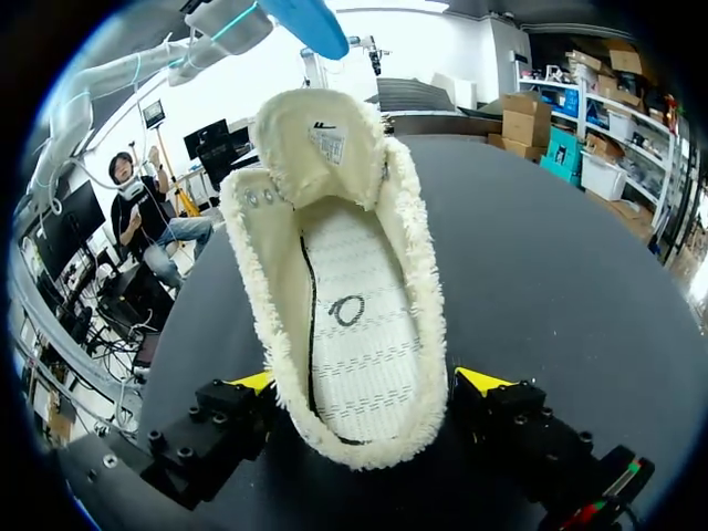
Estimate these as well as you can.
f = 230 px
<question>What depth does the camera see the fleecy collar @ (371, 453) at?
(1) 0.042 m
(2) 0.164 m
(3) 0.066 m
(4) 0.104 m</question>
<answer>3</answer>
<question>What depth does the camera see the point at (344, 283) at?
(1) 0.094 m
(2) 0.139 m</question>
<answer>2</answer>
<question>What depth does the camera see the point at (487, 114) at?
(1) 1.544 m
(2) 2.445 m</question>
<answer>1</answer>
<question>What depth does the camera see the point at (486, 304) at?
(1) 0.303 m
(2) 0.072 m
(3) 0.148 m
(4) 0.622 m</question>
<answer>3</answer>
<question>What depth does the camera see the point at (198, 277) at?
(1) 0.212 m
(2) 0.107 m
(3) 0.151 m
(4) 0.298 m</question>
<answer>1</answer>
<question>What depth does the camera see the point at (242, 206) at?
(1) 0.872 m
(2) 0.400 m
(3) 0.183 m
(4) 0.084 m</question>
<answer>4</answer>
